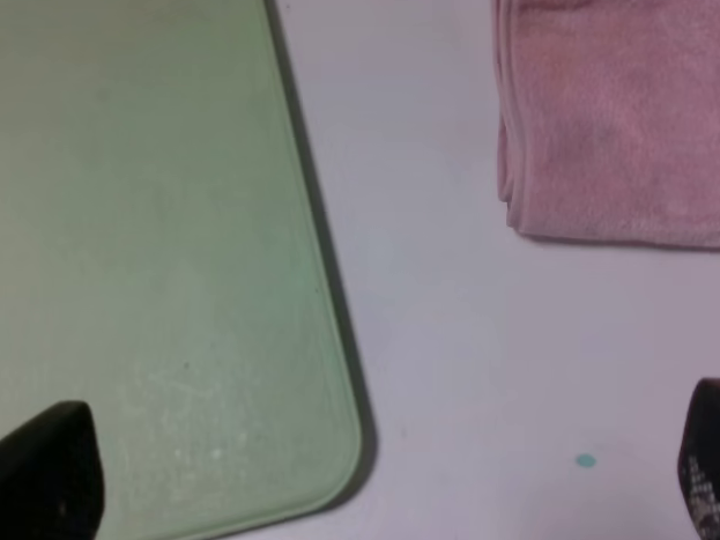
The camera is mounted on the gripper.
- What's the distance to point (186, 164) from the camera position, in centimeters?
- Roughly 40.5 cm from the viewpoint.
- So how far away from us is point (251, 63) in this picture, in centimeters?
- Around 42.1 cm.
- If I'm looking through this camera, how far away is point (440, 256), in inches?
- About 14.5 in from the camera.
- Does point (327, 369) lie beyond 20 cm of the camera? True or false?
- True
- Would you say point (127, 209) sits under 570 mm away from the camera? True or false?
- True
